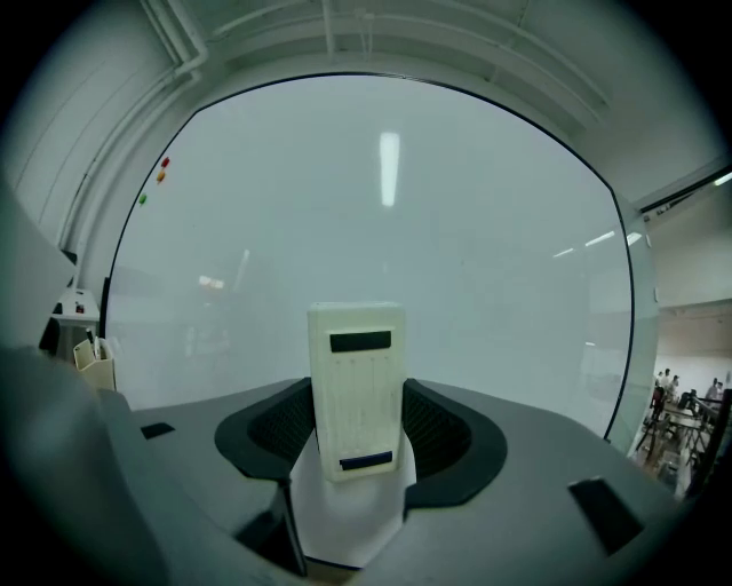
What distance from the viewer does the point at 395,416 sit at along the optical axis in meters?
0.085

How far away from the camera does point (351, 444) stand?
7.9cm

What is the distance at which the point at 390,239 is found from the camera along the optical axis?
160 mm

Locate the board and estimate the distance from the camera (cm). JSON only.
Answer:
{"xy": [376, 228], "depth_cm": 16.1}

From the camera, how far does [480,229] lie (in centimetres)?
16.6

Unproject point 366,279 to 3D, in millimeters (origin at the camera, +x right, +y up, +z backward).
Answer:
(2, 13, -154)

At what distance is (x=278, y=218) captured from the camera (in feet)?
0.529

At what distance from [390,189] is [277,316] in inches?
6.76

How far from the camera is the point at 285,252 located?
0.156 m

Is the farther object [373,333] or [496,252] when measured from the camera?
[496,252]

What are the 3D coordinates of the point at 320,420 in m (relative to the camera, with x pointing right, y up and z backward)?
(-0.022, -0.065, -0.076)

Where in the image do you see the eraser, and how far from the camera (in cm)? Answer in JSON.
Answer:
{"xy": [357, 389], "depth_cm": 8.1}

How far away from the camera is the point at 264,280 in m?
0.153

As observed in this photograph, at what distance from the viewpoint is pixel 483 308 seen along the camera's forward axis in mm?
155

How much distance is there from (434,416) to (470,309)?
12.5 centimetres

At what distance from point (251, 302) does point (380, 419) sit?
150 millimetres

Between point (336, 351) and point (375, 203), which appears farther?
point (375, 203)

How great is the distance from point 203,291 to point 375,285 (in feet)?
0.630

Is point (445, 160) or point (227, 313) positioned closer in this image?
point (227, 313)
